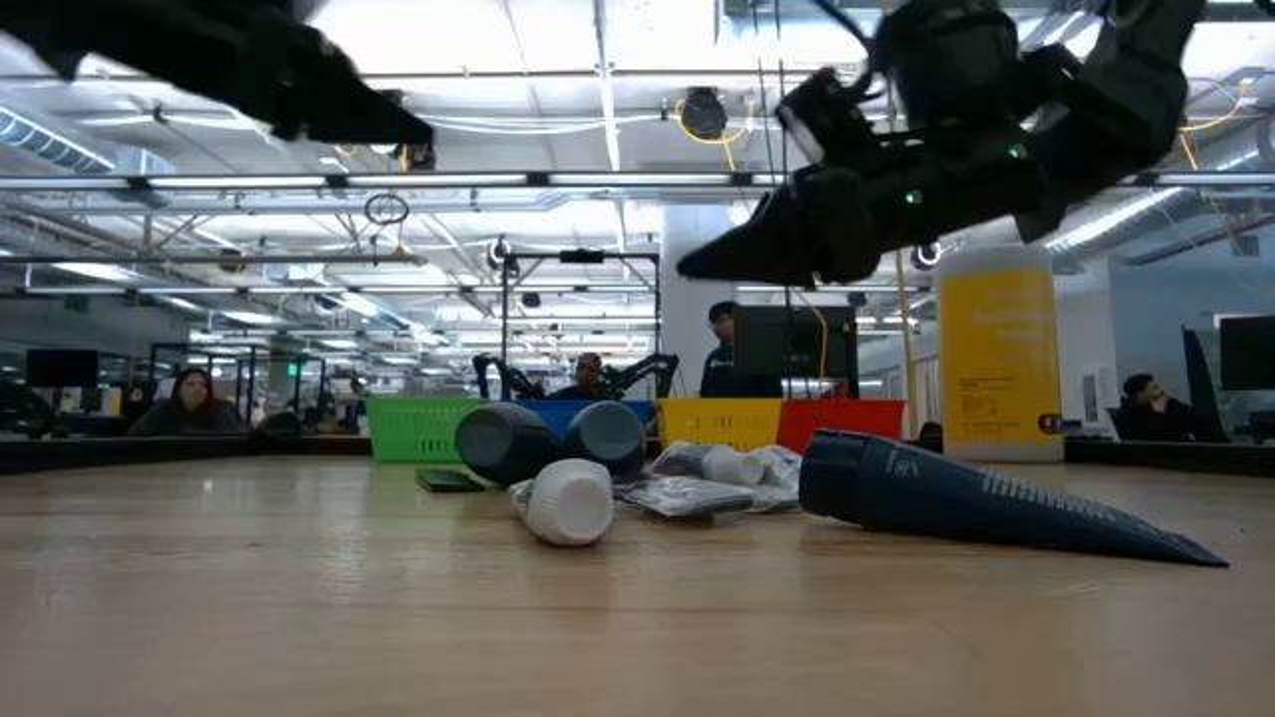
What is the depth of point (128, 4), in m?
0.36
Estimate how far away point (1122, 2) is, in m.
0.40
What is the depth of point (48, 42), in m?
0.35
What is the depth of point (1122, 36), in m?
0.37
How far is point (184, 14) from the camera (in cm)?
36.7
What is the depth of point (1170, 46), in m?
0.37
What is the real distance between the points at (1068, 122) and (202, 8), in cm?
48.8
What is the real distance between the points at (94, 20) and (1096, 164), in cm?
55.5
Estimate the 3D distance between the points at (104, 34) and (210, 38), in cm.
5.5
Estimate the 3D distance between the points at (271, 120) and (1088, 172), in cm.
43.7
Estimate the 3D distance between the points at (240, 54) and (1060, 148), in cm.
43.7
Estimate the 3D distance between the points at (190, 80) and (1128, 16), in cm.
54.5
